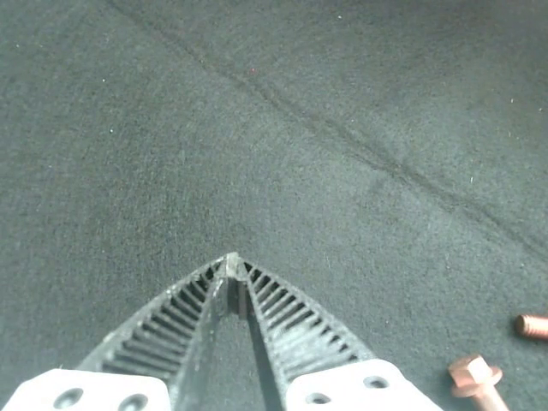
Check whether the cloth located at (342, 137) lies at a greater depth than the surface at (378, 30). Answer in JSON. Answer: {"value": false}
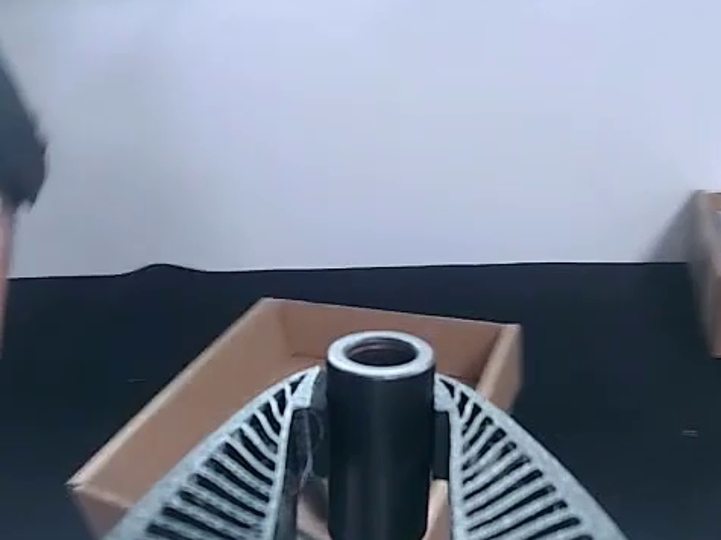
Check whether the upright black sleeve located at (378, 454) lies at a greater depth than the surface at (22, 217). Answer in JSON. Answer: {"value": false}
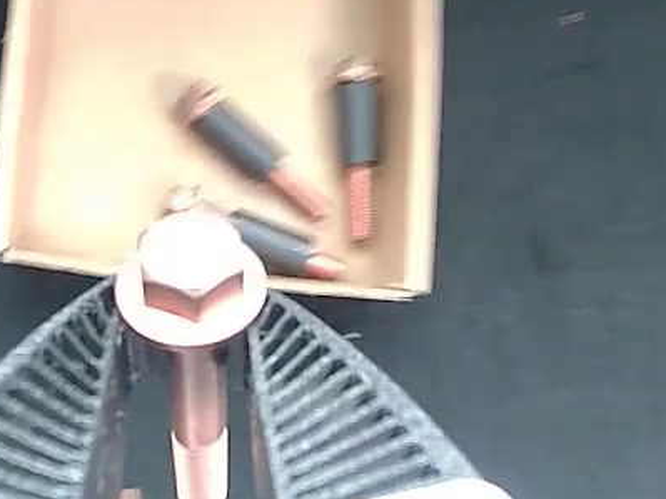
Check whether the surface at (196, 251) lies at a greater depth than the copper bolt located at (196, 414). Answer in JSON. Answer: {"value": false}
